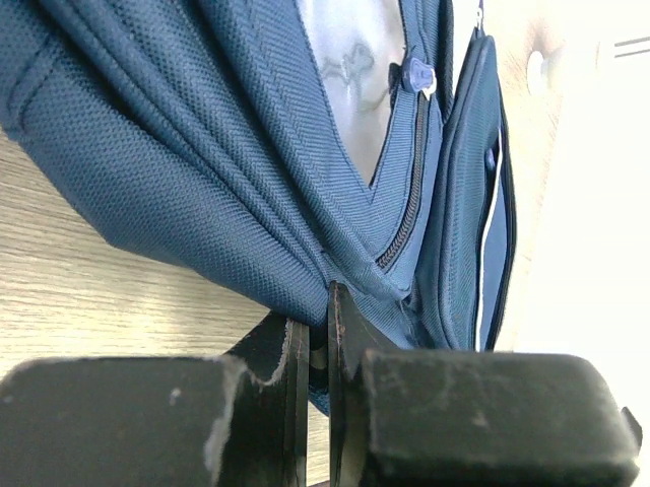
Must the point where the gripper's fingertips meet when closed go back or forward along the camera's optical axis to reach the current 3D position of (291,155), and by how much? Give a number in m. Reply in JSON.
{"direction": "back", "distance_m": 0.040}

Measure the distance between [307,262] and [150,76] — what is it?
62mm

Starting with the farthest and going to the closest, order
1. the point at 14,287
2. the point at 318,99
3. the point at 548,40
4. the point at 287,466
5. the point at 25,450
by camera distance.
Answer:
1. the point at 548,40
2. the point at 14,287
3. the point at 318,99
4. the point at 287,466
5. the point at 25,450

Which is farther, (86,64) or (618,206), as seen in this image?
(618,206)

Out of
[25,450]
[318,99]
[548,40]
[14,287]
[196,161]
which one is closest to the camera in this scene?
[25,450]

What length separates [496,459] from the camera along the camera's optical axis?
0.096ft

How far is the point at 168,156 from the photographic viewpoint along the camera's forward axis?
93 mm

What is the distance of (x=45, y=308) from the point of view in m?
0.193

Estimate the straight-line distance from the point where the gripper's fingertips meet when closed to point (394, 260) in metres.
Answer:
0.045

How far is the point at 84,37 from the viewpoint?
0.080 meters

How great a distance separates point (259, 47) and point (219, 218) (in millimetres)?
44

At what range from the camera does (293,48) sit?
0.108 m

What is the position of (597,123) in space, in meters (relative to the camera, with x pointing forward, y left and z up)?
(0.722, -0.497, 0.224)

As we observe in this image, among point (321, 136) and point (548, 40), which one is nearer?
point (321, 136)

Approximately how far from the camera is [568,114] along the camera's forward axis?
0.756 m

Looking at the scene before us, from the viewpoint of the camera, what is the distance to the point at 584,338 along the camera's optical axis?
2.167 feet

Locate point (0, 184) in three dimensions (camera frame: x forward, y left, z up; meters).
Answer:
(0.176, 0.145, 0.028)

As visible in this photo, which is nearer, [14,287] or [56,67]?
[56,67]

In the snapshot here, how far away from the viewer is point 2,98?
79 mm

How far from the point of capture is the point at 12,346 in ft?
0.609

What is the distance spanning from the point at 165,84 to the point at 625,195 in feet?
2.615

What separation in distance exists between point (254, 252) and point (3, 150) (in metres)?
0.149

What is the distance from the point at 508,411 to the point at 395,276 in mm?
145

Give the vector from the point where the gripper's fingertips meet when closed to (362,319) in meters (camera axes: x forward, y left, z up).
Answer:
(-0.044, -0.013, -0.001)

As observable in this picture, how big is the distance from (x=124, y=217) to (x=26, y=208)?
12.7 cm

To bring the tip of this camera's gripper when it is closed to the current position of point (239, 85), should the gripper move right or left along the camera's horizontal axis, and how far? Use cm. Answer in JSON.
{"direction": "left", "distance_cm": 1.9}

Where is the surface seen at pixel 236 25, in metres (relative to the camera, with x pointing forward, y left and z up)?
(0.092, 0.021, 0.051)
